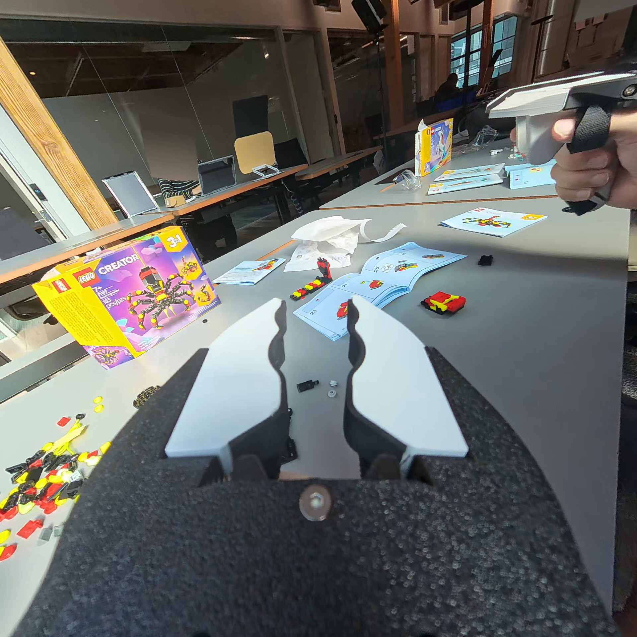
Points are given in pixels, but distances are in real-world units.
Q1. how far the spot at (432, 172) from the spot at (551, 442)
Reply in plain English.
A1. ~1043 mm

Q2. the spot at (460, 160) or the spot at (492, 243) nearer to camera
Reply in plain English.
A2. Closer: the spot at (492, 243)

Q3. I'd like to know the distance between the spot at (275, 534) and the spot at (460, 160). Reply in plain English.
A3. That's roughly 1282 mm.

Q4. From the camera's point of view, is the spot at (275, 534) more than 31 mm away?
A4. yes

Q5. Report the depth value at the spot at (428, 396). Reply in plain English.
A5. Roughly 75 mm.

